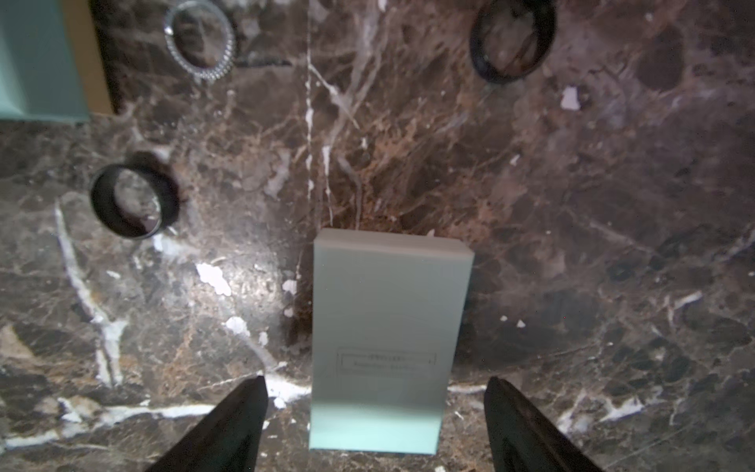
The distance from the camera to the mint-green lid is 0.09 metres.
